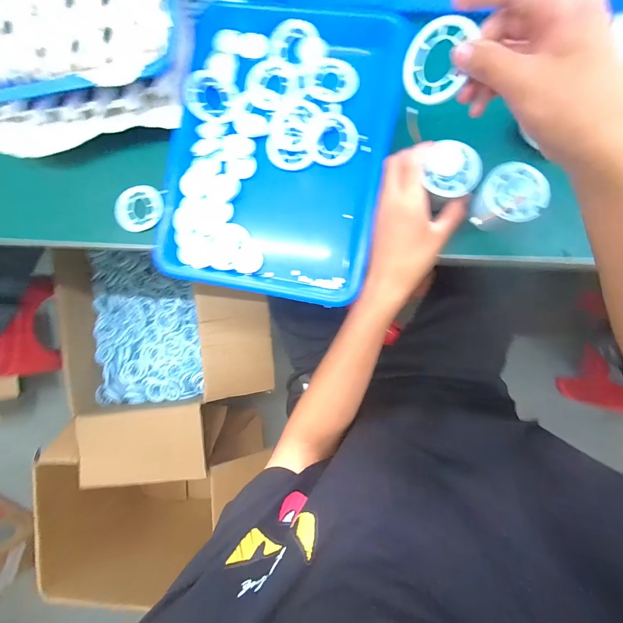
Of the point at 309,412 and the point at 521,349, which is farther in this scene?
the point at 521,349

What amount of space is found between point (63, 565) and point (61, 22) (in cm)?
131.0

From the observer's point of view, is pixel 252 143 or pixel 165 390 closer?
pixel 252 143

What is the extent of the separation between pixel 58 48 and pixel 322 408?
493mm

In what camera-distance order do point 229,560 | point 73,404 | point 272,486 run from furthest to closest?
point 73,404
point 272,486
point 229,560

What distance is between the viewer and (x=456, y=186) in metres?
0.298

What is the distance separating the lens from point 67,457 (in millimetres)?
842

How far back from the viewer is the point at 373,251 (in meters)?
0.330

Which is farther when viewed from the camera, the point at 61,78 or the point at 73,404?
the point at 73,404

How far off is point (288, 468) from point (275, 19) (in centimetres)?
52.9

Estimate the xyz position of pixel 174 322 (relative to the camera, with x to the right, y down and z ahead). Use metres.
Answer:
(-0.397, 0.031, 0.846)

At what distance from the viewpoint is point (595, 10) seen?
0.580ft

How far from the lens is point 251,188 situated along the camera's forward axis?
0.367m

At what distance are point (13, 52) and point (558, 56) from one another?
522 millimetres

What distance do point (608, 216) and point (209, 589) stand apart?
396 mm

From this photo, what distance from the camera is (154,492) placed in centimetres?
109.4

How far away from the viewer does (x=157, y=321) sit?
33.58 inches

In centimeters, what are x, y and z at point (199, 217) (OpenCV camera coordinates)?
(-13.9, -11.7, 36.3)

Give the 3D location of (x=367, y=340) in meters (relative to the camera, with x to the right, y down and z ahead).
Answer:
(0.063, 0.033, 0.332)

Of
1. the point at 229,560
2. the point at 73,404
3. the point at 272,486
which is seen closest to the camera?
the point at 229,560

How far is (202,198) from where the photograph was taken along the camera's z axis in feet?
1.192

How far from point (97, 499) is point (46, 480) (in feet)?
0.652

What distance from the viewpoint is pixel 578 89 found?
0.622ft
